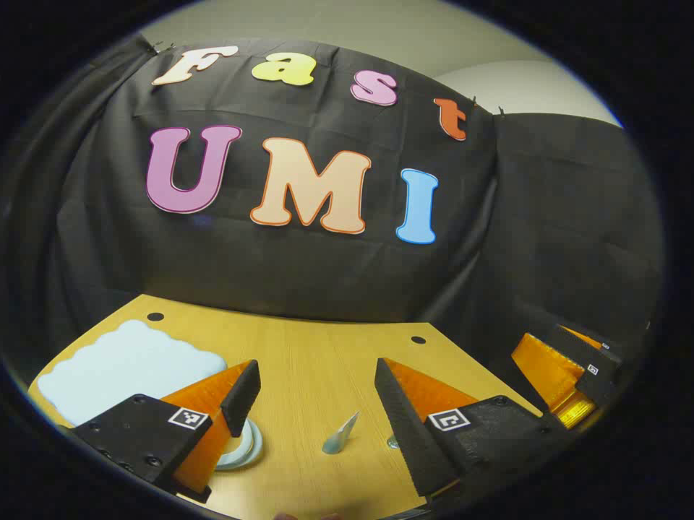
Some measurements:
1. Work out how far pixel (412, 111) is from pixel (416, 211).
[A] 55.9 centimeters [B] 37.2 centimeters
[B]
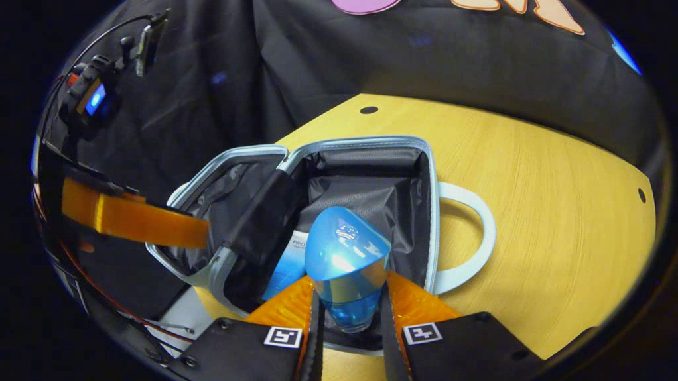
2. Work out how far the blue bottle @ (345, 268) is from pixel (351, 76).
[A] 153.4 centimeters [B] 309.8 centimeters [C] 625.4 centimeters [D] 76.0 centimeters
[D]
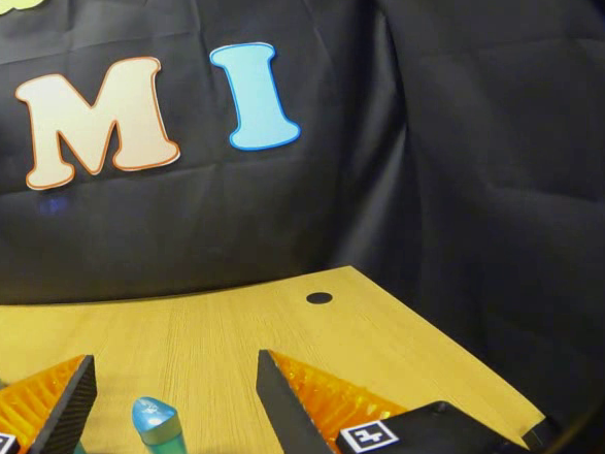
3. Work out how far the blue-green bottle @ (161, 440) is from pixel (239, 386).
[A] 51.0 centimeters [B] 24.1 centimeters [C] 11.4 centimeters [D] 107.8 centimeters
[B]
